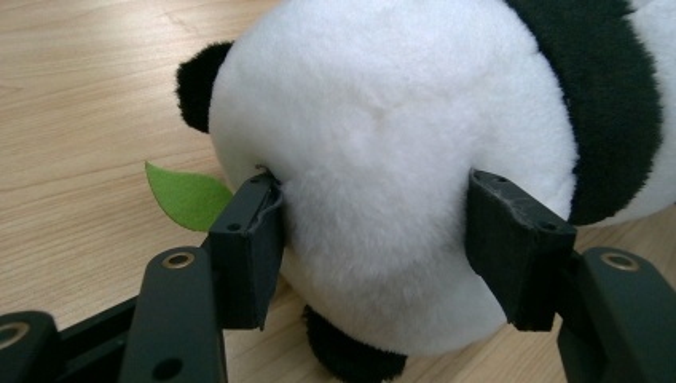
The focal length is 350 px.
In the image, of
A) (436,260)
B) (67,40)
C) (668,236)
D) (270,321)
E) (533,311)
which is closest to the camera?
(533,311)

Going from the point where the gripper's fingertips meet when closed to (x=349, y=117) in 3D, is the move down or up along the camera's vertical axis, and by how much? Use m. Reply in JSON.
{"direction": "up", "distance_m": 0.022}

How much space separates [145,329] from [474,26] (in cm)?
11.0

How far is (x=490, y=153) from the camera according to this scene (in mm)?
90

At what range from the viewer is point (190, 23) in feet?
0.784

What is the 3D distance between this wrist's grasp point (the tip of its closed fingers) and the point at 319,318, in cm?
6.1

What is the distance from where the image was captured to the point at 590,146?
0.112 metres

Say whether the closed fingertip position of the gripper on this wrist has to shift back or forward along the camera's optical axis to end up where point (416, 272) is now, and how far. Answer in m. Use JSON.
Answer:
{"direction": "back", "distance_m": 0.020}

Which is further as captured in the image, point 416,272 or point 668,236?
point 668,236

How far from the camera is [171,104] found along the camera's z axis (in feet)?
0.640

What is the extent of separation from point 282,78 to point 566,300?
8.5 centimetres

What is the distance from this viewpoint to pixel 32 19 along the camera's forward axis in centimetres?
20.6

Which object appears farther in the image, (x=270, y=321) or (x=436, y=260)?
(x=270, y=321)

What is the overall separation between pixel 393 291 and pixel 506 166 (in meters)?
0.045

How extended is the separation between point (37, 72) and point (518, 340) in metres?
0.284

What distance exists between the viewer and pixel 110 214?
0.153 metres

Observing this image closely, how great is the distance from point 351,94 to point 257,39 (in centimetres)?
3.2

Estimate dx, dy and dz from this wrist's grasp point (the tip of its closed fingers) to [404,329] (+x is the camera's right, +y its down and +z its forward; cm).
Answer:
(1.2, 4.3, 0.2)

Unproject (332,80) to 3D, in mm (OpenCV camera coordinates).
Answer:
(-2, -31, 96)

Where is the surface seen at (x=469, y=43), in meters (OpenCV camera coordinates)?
(0.038, -0.043, 0.100)

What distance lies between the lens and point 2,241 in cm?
13.6

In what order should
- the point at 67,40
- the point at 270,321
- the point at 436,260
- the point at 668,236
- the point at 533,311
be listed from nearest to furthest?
the point at 533,311
the point at 436,260
the point at 270,321
the point at 67,40
the point at 668,236

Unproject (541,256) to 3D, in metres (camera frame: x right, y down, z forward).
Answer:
(0.039, 0.012, 0.066)

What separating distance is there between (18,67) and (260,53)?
17.7 centimetres

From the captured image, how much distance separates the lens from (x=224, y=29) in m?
0.244

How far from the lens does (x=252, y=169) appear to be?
0.106 m
